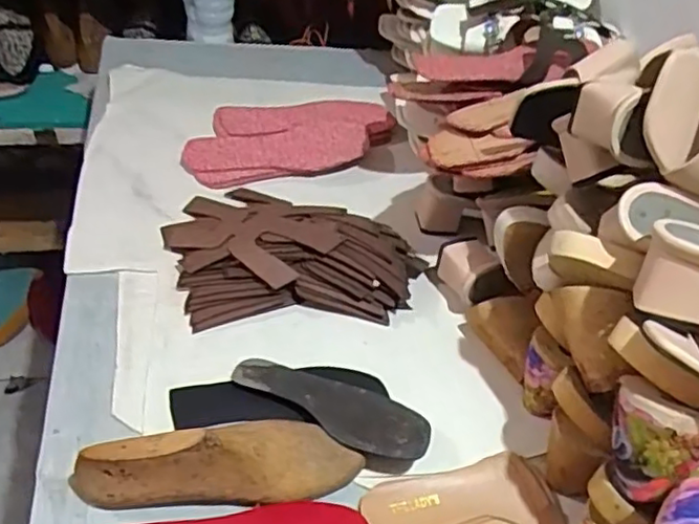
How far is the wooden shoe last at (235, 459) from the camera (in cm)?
57.4
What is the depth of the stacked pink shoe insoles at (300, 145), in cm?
92.4
